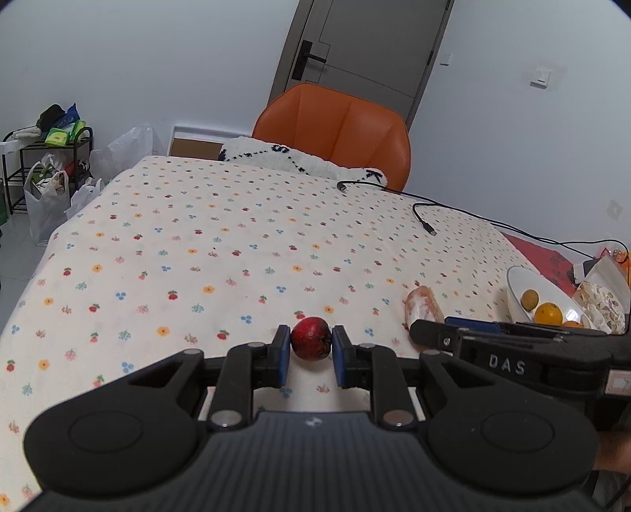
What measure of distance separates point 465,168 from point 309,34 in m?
1.08

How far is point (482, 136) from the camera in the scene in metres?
1.13

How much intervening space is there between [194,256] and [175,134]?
1503 mm

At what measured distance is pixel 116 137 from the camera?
4.225 feet

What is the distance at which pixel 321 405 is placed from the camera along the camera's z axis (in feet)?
0.49

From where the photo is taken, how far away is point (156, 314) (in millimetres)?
166

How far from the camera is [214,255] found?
232 millimetres

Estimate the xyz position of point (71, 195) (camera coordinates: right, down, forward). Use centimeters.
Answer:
(-127.1, -35.5, 111.6)

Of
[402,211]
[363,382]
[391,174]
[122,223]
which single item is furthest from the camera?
[391,174]

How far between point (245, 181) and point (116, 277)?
24.1cm

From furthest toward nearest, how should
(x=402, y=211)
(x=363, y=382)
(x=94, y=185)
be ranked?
(x=94, y=185)
(x=402, y=211)
(x=363, y=382)

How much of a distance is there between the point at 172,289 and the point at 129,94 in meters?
1.63

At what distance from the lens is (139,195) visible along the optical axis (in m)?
0.28

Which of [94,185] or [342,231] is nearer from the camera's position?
[342,231]

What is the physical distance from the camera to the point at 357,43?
1.30 m

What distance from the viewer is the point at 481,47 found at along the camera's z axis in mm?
1038

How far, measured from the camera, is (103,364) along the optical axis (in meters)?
0.12

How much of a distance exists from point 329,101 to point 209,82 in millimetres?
874

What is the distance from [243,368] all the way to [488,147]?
56.20 inches

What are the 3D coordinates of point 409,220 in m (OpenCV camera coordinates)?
(0.150, -0.066, 0.440)

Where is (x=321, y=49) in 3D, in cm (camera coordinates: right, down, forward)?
(4.0, -116.6, 128.7)

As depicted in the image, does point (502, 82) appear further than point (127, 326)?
Yes

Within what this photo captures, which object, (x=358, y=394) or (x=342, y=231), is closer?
(x=358, y=394)
